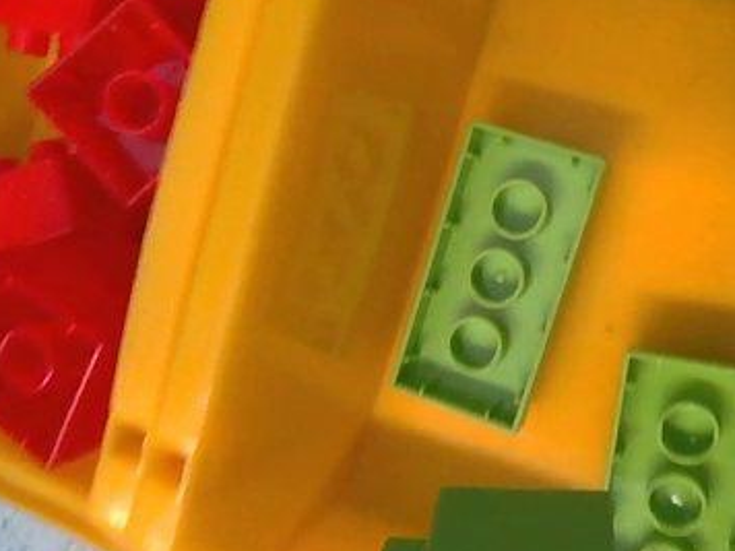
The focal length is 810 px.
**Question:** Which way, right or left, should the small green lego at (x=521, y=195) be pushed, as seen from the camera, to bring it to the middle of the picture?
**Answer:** Left

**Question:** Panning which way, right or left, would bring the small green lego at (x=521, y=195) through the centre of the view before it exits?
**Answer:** Right

